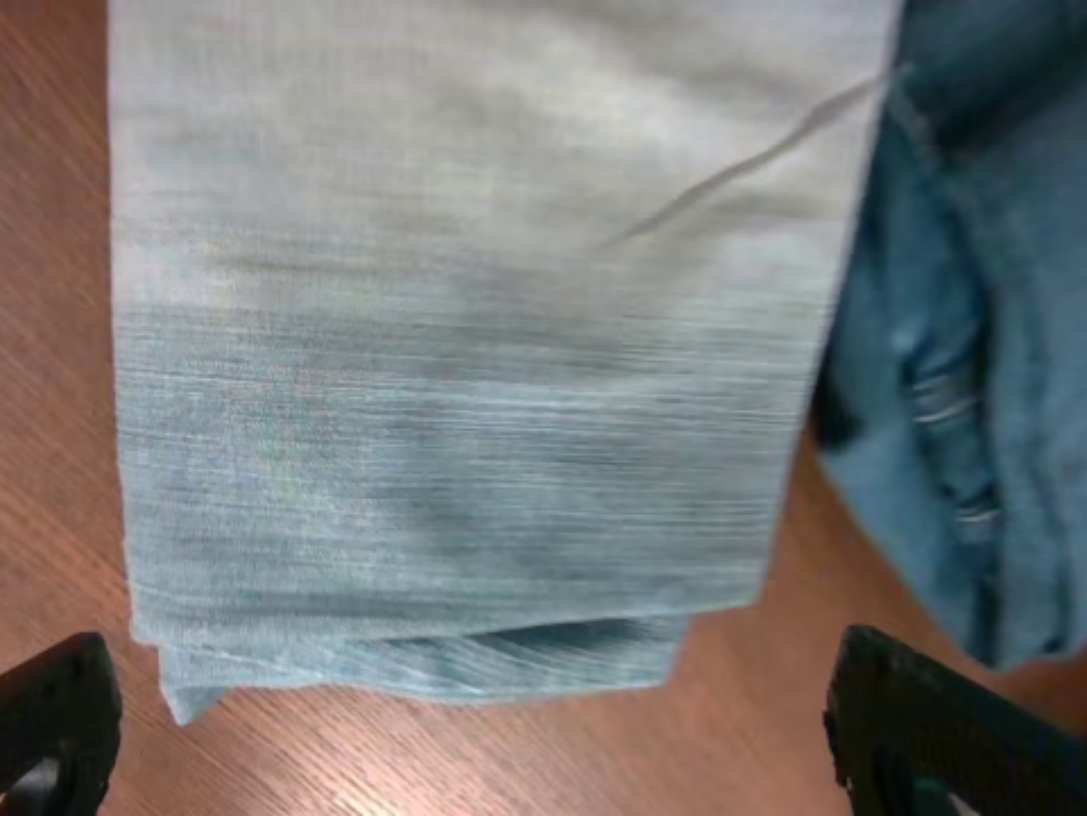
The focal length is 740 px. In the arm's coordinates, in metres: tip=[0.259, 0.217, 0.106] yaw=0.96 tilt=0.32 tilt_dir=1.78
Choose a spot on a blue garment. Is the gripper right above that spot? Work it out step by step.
Blue garment: at (1008, 397)
Spot straight below the gripper: (405, 490)
Error right in the picture ≈ 0.165 m
Error up in the picture ≈ 0.014 m
Picture right, in the arm's axes = (cos(yaw), sin(yaw)) = (cos(0.96), sin(0.96)) = (0.574, 0.819)
Picture up, in the arm's axes = (-sin(yaw), cos(yaw)) = (-0.819, 0.574)
Move = error right × picture right + error up × picture up = 0.165 × (0.574, 0.819) + 0.014 × (-0.819, 0.574) = (0.083, 0.143) m
Target = tip + move = (0.259, 0.217) + (0.083, 0.143) = (0.342, 0.360) m
Length of the move = √(0.083² + 0.143²) = 0.165 m
Lined up (within 0.02 m)? 0.165 ≥ 0.02, so no
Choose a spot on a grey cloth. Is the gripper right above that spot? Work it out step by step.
Grey cloth: at (460, 381)
Spot straight below the gripper: (405, 490)
Error right in the picture ≈ 0.013 m
Error up in the picture ≈ 0.024 m
Picture right, in the arm's axes = (cos(yaw), sin(yaw)) = (cos(0.96), sin(0.96)) = (0.574, 0.819)
Picture up, in the arm's axes = (-sin(yaw), cos(yaw)) = (-0.819, 0.574)
Move = error right × picture right + error up × picture up = 0.013 × (0.574, 0.819) + 0.024 × (-0.819, 0.574) = (-0.012, 0.024) m
Target = tip + move = (0.259, 0.217) + (-0.012, 0.024) = (0.247, 0.241) m
Length of the move = √((-0.012)² + 0.024²) = 0.027 m
Lined up (within 0.02 m)? 0.027 ≥ 0.02, so no
